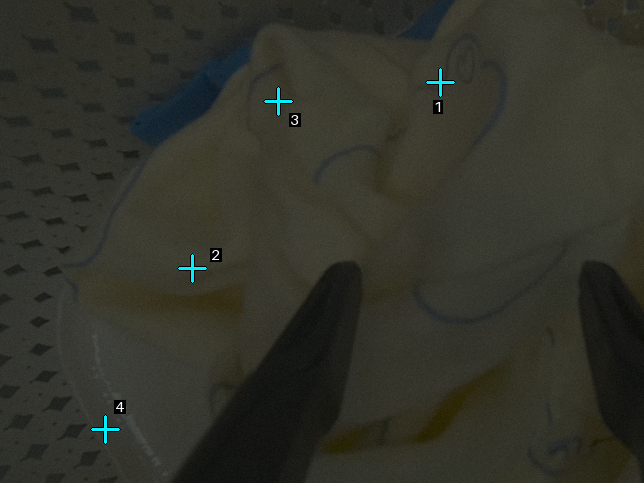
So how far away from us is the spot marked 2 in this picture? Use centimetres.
13.5 centimeters
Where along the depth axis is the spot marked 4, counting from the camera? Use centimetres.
24.5 centimeters
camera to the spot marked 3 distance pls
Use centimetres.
11.4 centimeters
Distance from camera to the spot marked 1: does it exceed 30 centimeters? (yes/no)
no
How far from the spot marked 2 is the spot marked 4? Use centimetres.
13.7 centimeters
